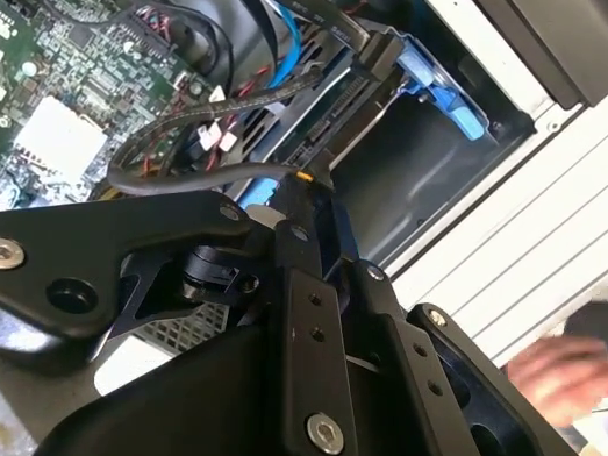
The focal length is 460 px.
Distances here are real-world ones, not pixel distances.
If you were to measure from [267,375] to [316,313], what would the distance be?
1.7cm

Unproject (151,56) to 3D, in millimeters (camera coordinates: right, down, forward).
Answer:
(-95, -107, 285)

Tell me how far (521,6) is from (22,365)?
6.67 inches

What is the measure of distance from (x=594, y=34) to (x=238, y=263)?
147mm

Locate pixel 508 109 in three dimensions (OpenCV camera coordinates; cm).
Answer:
(7.9, -4.6, 17.9)

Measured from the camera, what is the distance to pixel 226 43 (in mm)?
292

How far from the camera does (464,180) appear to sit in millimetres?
198

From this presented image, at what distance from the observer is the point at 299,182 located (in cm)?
15.2

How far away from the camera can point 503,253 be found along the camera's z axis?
0.403 m

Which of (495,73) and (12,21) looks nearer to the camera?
(495,73)

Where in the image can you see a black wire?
(201, 171)

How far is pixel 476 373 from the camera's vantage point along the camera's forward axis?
0.337ft

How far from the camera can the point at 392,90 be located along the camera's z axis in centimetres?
18.2

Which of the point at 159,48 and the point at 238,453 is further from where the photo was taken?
the point at 159,48

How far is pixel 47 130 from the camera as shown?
29.5 cm

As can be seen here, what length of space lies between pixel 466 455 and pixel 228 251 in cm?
6.2

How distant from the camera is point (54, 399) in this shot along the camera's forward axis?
0.065m

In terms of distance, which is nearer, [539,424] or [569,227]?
[539,424]
